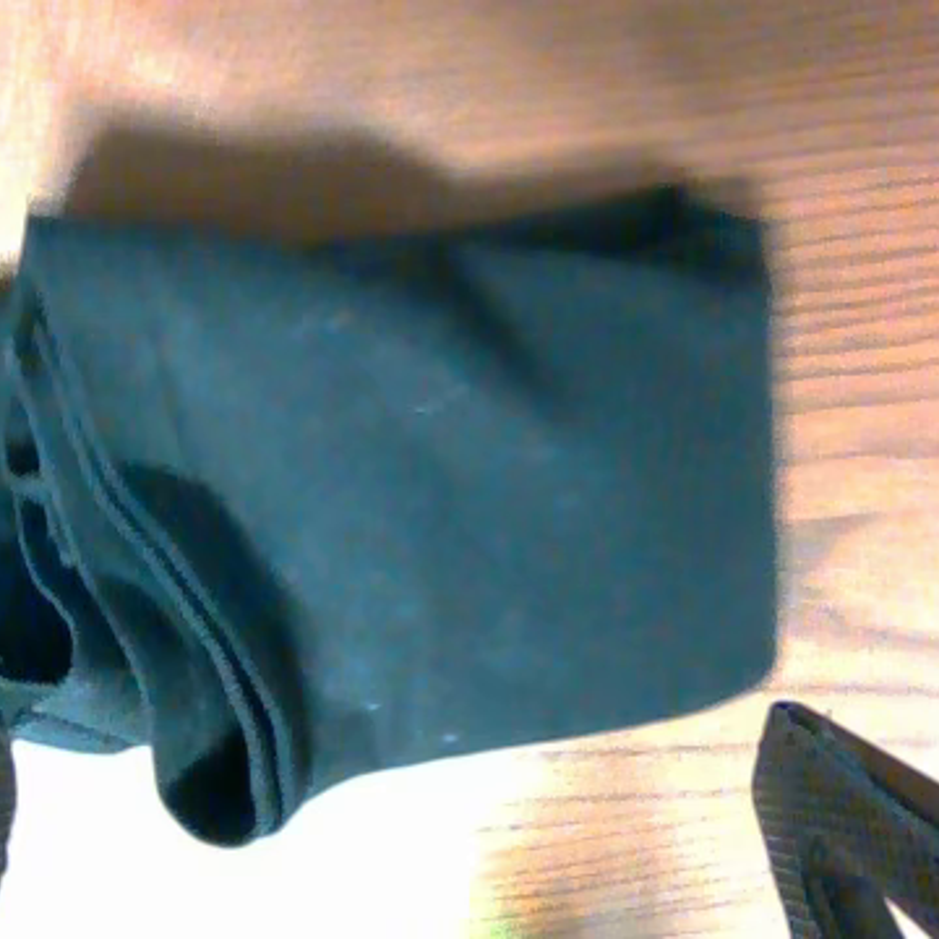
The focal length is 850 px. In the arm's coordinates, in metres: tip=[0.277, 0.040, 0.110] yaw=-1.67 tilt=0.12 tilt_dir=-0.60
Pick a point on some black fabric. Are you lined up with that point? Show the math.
Black fabric: at (319, 507)
Spot straight below the gripper: (355, 498)
Offset right in the image ≈ -0.007 m
Offset up in the image ≈ -0.003 m
Image right, in the arm's axes = (cos(yaw), sin(yaw)) = (cos(-1.67), sin(-1.67)) = (-0.099, -0.995)
Image up, in the arm's axes = (-sin(yaw), cos(yaw)) = (0.995, -0.099)
Move = offset right × image right + offset up × image up = -0.007 × (-0.099, -0.995) + (-0.003) × (0.995, -0.099) = (-0.002, 0.007) m
Goal = tip + move = (0.277, 0.040) + (-0.002, 0.007) = (0.275, 0.047) m
Distance to move = √((-0.002)² + 0.007²) = 0.007 m
Lined up (within 0.02 m)? 0.007 < 0.02, so yes
